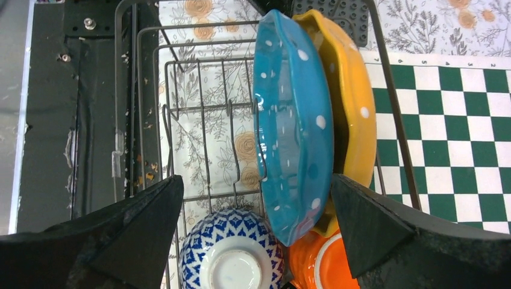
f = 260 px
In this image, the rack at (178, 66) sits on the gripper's left.
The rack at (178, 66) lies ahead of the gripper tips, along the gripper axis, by twenty-three centimetres.
